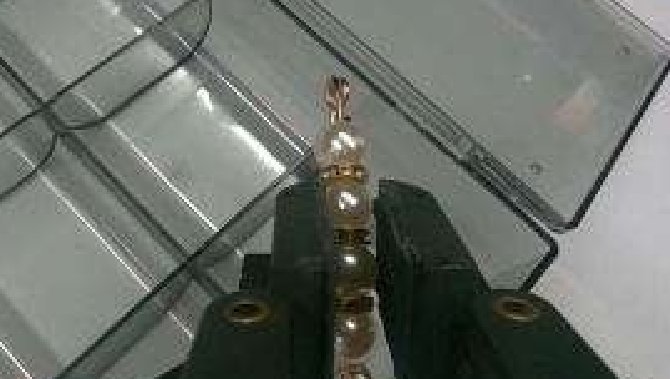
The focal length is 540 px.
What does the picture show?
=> A dark gripper holds a string of pearl-like beads with gold-toned parts above an open, clear plastic box with compartments.
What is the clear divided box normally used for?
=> It is normally used for storing and sorting small items.
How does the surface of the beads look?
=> Smooth and shiny
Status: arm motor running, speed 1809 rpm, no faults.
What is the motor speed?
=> 1809 rpm
the lid @ (471, 18) further from lens than the spot at (185, 93)
Return JSON.
=> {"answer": true}
